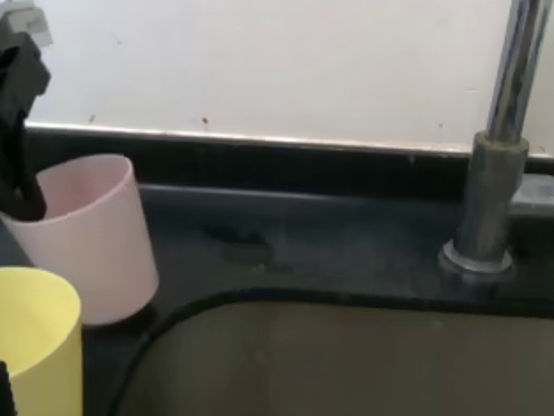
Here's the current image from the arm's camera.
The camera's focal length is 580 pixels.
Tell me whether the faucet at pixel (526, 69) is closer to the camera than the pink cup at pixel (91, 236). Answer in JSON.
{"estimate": false}

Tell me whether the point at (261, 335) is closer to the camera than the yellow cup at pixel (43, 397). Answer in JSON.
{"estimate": false}

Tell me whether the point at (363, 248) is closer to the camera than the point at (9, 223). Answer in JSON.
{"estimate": false}

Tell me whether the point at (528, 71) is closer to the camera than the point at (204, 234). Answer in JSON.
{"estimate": true}

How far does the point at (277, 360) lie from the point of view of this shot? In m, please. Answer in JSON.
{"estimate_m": 0.417}

